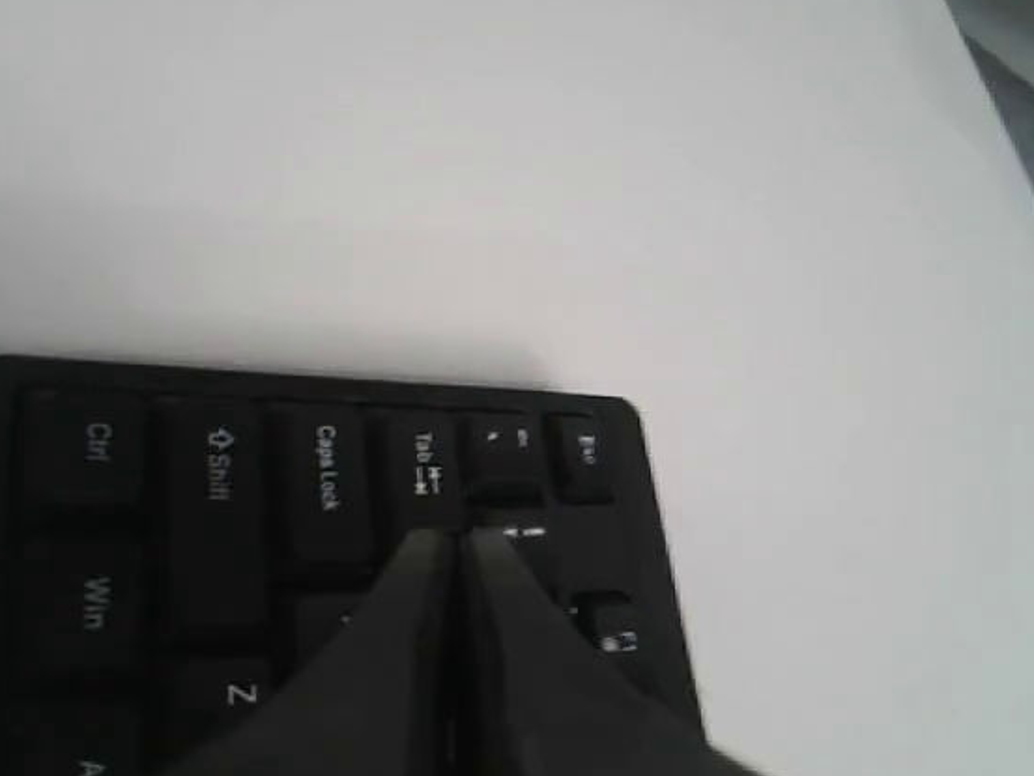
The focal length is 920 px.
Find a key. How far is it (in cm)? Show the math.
Position in the image: (83, 438)
Edges: (84, 393), (84, 505)
Size in pixels = 505 − 393 = 112 px
Real size ≈ 1.8 cm
Distance = focal length × real size / size in pixels = 920 × 1.8 / 112 = 14.8 cm
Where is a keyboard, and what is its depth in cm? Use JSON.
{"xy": [120, 550], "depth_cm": 14.1}
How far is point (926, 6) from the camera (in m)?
0.410
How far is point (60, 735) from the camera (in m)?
0.129
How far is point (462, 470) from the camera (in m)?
0.174
